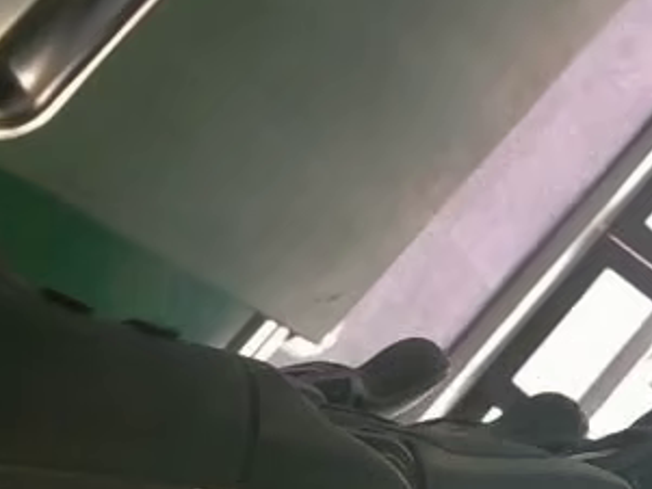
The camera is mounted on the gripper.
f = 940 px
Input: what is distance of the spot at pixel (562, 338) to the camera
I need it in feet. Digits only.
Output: 8.3
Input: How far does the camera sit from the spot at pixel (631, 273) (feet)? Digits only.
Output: 8.3
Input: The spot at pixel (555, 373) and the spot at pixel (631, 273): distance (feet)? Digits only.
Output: 1.2
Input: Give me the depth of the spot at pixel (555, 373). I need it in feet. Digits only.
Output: 8.3
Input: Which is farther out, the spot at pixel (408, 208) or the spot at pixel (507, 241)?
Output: spot at pixel (507, 241)
